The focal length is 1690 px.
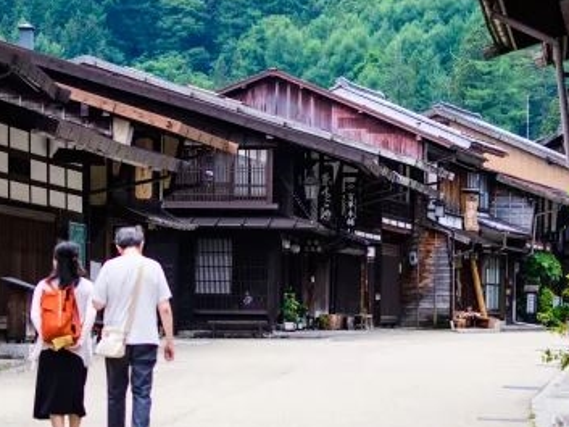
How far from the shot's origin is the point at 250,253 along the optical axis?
44.0m

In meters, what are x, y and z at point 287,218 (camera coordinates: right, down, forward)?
(0.08, 0.12, 43.22)

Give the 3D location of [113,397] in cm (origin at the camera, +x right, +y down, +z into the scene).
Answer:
(-127, 137, 1263)

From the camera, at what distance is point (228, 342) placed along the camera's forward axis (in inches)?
1482

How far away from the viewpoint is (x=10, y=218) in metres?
29.6

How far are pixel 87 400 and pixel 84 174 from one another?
1518 cm

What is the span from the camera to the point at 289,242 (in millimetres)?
44643

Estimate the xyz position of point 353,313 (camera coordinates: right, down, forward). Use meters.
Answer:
(2.13, 3.07, 51.95)

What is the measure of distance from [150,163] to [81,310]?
55.8 ft

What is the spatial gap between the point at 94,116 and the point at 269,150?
25.4ft

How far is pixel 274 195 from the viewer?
142 ft

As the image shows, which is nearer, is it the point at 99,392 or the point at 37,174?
the point at 99,392

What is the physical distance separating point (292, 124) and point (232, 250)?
365 cm

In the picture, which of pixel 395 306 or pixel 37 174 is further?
pixel 395 306

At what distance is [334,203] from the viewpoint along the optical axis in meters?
47.7

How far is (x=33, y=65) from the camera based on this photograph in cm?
2628

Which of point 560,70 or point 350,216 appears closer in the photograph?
point 560,70

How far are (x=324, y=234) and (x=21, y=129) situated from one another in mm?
15724

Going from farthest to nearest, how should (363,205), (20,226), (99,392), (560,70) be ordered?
(363,205)
(20,226)
(99,392)
(560,70)

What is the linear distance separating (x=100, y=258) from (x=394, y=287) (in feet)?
76.7

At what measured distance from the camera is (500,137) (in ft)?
229

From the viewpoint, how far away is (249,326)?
142ft

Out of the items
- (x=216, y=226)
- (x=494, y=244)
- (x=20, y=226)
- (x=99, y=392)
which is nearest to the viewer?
(x=99, y=392)
